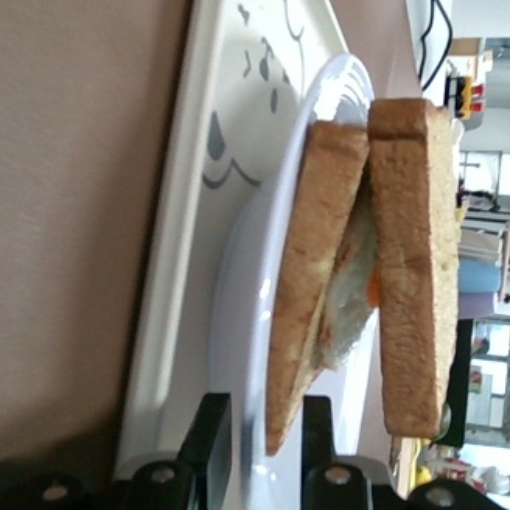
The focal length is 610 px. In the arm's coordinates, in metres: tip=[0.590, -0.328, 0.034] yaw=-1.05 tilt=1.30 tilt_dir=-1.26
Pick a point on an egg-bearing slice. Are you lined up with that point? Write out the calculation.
Egg-bearing slice: pixel (308, 294)
Going straight down, the gripper lands at: (263, 450)
Error right in the picture ~ 0.032 m
Error up in the picture ~ 0.034 m
Picture right, in the arm's axes = (cos(yaw), sin(yaw)) = (cos(-1.05), sin(-1.05)) = (0.498, -0.867)
Picture up, in the arm's axes = (-sin(yaw), cos(yaw)) = (0.867, 0.498)
Move = error right * picture right + error up * picture up = 0.032 * (0.498, -0.867) + 0.034 * (0.867, 0.498) = (0.045, -0.011) m
New position = tip + move = (0.590, -0.328) + (0.045, -0.011) = (0.635, -0.339) m
Distance to move = sqrt(0.045**2 + (-0.011)**2) = 0.046 m
Lined up (within 0.02 m)? 0.046 >= 0.02, so no
